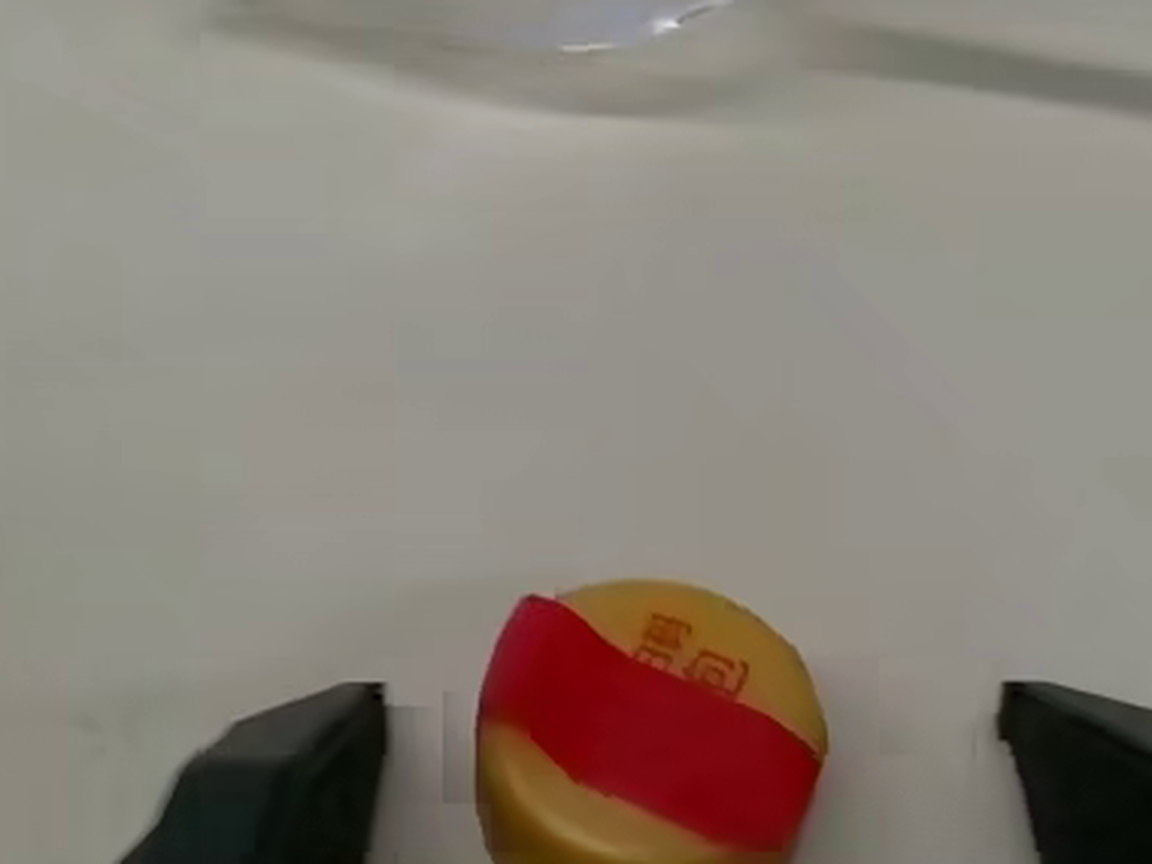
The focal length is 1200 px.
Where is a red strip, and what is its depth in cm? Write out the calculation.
Position in the image: (659, 744)
Endpoints: (495, 652), (801, 819)
Span in pixels = √((801 − 495)² + (819 − 652)²) = 349 px
Real span ≈ 2.7 cm
Depth = focal length × real span / span in pixels = 1200 × 2.7 / 349 = 9.3 cm
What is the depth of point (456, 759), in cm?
10.5
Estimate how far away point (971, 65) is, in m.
0.187
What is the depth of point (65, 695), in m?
0.105
